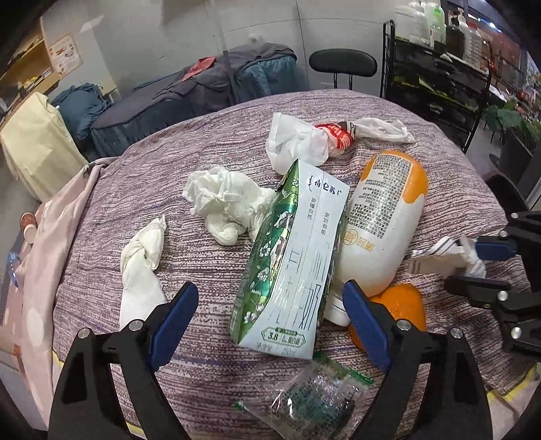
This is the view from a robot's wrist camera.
How far away does pixel (x=297, y=51) sit from the point where this was shot in centimetres? -> 82.7
Find the distance between pixel (x=395, y=216) and the camera. [centimetres] -> 12.4
Tell me the distance from the camera to pixel (x=408, y=114). [centimetres] -> 22.0
From the camera's viewpoint, is pixel (x=316, y=196) closer in than pixel (x=282, y=319)? True or false? -> False
Which of pixel (x=304, y=185) or pixel (x=271, y=52) is the shorter distance from the camera? -> pixel (x=304, y=185)
